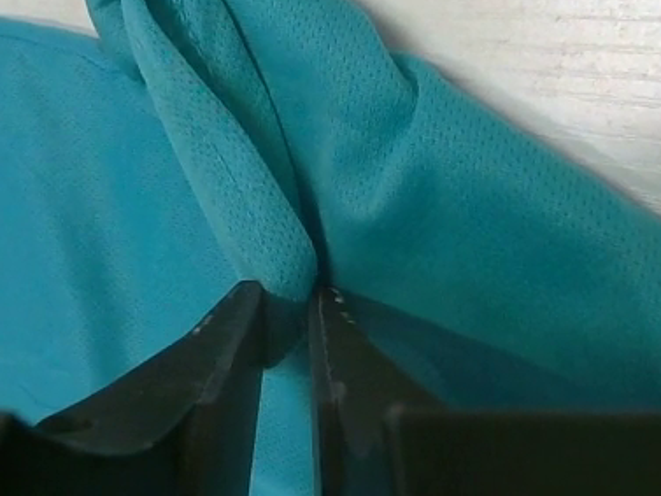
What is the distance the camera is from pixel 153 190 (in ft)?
0.584

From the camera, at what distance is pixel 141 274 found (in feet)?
0.619

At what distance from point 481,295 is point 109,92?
0.374 feet

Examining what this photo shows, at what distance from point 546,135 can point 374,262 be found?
40 millimetres

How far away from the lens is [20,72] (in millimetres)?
204

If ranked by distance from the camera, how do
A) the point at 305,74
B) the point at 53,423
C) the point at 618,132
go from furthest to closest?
the point at 305,74 > the point at 618,132 > the point at 53,423

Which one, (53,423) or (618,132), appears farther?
(618,132)

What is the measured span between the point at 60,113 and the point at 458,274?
0.131 metres

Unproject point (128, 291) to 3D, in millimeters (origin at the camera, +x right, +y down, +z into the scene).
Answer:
(-57, 12, 193)

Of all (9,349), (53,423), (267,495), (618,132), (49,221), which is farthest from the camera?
(9,349)

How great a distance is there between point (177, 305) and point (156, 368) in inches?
3.39

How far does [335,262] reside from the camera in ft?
0.461

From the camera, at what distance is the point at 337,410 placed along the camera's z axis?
0.085 m

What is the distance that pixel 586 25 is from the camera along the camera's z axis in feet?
0.356

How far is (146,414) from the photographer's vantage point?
0.261ft

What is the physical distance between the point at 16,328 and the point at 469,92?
0.619 ft

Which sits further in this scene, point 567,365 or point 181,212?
point 181,212

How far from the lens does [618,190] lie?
11.1cm

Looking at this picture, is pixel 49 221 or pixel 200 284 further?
pixel 49 221

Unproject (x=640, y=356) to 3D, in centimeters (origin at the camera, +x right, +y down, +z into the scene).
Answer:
(4.8, 1.7, 10.8)

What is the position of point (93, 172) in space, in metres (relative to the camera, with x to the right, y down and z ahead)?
(-0.067, -0.021, 0.192)

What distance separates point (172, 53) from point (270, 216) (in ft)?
0.136

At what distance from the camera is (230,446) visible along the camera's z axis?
0.107 m
